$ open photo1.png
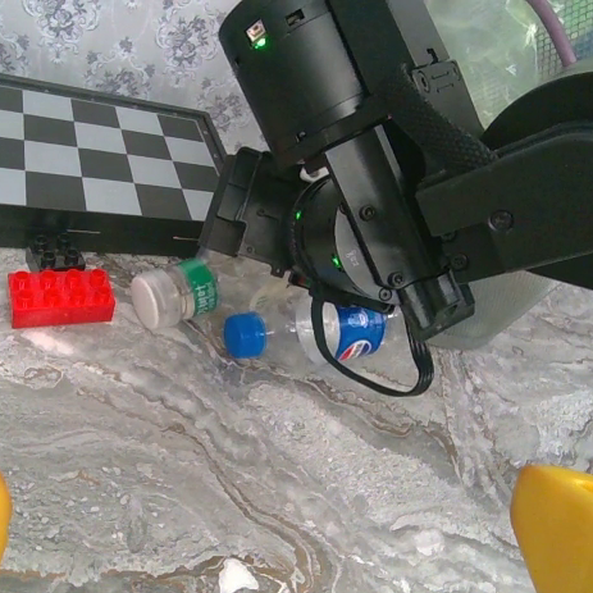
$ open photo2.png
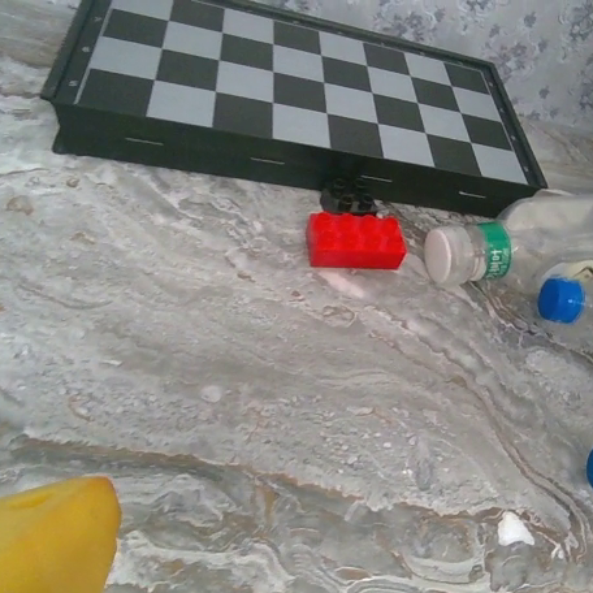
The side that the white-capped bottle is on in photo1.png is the left.
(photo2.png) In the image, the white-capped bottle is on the right.
